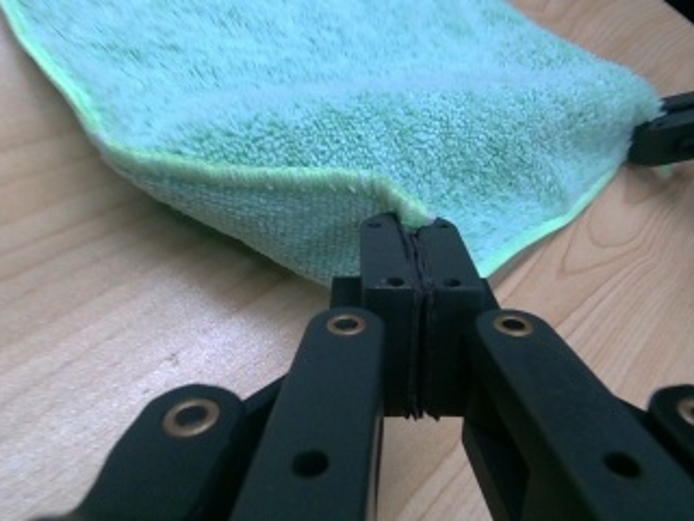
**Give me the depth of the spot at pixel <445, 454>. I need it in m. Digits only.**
0.126

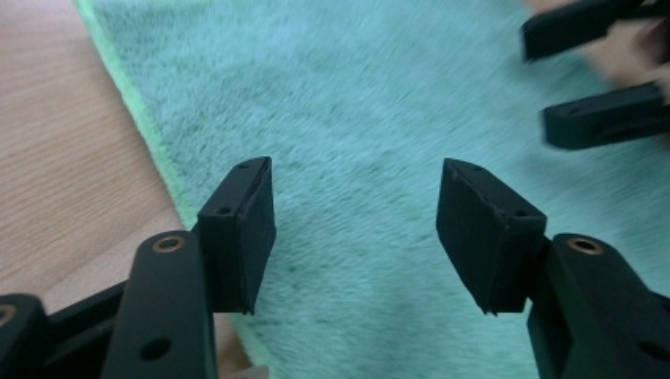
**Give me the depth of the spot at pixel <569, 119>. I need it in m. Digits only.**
0.137

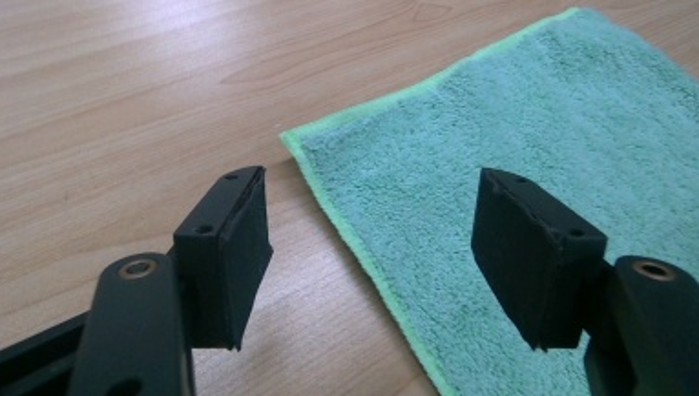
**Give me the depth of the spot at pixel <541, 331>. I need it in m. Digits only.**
0.074

